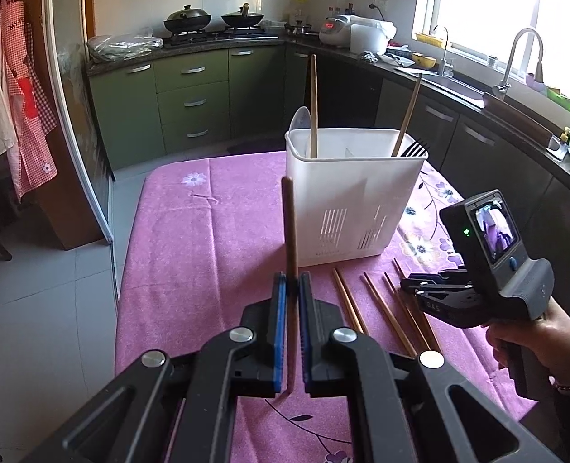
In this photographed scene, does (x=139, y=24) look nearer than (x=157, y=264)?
No

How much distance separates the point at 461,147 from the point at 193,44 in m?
1.549

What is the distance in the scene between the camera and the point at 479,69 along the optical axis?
1.003m

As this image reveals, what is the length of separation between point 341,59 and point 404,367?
144.9 cm

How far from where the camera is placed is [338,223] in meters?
0.297

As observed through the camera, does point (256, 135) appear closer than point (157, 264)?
No

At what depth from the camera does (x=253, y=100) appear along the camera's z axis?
1.750m

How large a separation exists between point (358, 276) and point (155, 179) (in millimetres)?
386

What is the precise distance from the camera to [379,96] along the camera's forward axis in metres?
1.081

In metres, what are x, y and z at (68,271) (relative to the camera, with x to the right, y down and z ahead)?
(-1.104, 0.227, 1.098)

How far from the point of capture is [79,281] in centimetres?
107.2

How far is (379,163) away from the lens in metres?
0.244

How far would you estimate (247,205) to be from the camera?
42.7 centimetres

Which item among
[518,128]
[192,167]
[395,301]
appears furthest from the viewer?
[518,128]

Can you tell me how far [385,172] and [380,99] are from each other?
1.037 metres

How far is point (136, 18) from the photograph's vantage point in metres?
1.316

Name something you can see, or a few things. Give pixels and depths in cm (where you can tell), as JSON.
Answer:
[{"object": "brown chopstick", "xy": [289, 229]}, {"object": "white utensil holder", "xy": [352, 206], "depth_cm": 28.2}]

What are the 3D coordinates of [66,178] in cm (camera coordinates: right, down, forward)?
(-95.5, -21.3, 92.4)
